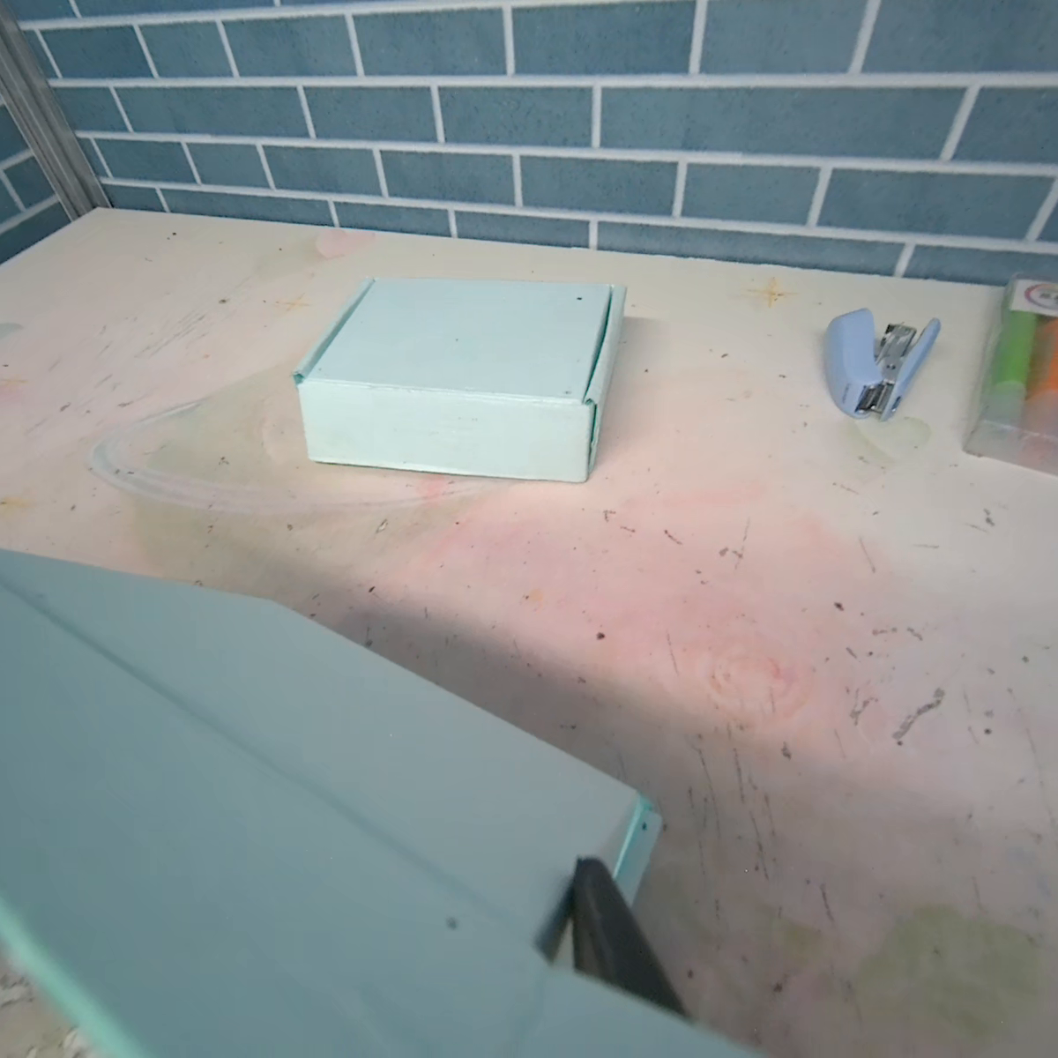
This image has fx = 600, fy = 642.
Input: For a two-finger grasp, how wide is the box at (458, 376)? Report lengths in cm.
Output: 15.9
